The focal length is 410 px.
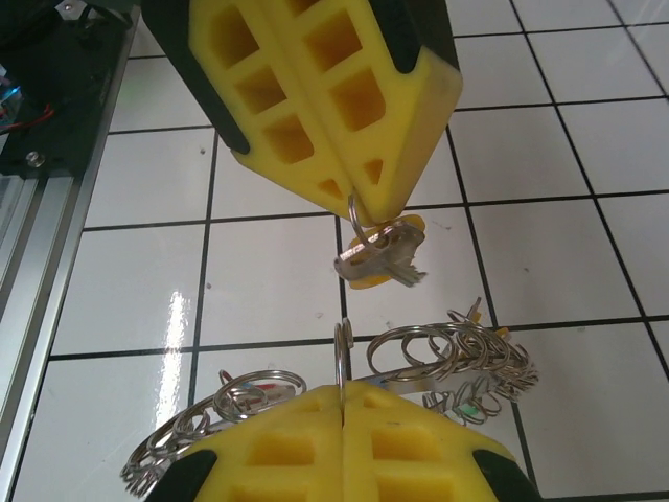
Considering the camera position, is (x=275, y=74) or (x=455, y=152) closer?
(x=275, y=74)

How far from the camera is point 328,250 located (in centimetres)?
30.4

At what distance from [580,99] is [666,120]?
0.231ft

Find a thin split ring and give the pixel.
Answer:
[343,350]

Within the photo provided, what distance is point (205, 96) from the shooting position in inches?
3.67

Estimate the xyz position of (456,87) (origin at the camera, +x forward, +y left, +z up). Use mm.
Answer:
(94, -28, 38)

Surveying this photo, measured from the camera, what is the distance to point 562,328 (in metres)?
0.272

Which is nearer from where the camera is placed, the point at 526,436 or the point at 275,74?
the point at 275,74

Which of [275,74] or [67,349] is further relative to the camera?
[67,349]

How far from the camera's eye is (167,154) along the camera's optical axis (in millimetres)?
351

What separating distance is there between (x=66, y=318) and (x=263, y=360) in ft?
0.473

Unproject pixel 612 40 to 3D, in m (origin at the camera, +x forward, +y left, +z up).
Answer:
(0.400, -0.272, 0.210)

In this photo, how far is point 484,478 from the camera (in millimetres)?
56

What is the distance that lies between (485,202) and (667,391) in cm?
16.7

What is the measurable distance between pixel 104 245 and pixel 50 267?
0.040 meters

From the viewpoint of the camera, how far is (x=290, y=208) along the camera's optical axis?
12.64 inches

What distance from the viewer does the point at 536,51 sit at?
0.397 metres

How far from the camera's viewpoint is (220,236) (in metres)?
0.312
